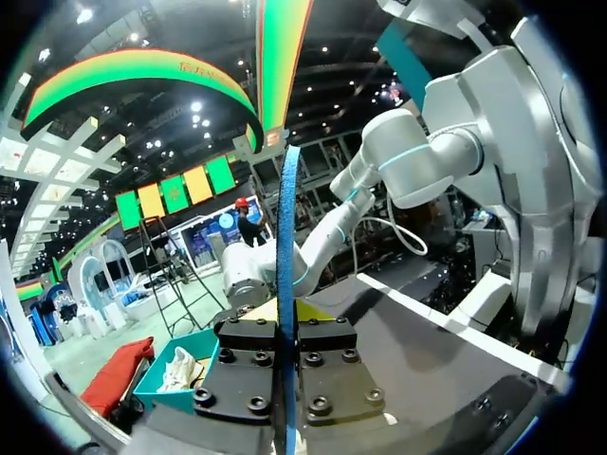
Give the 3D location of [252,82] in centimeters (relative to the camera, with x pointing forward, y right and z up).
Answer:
(422.2, -116.1, 380.5)

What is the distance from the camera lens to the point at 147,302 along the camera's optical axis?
146.29 inches

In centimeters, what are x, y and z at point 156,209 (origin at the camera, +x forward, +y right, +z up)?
(561.3, -478.7, 57.7)

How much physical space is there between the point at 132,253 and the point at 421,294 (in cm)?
736.6

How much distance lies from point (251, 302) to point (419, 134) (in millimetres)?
435

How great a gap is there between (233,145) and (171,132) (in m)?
2.489

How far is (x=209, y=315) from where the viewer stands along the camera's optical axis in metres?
3.235

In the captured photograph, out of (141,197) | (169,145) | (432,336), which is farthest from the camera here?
(141,197)

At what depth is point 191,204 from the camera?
6331 millimetres

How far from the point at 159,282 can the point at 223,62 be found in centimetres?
566.1

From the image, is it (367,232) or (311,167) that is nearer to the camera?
(311,167)

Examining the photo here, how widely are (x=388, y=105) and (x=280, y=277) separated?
8010mm

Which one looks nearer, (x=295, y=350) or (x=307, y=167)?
(x=295, y=350)

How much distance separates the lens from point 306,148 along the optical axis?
90.87 inches

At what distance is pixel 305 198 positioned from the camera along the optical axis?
2.366 meters

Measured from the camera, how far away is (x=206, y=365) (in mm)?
607

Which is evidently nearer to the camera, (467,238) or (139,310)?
(467,238)

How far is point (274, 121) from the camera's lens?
5.694m

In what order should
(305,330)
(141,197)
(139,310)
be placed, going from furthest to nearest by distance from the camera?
(141,197) > (139,310) > (305,330)

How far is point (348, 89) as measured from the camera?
5.334m

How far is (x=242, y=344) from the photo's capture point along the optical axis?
0.235 ft

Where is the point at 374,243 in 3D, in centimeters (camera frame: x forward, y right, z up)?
(284.0, 115.4, -24.2)

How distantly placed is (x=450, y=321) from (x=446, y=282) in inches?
55.99
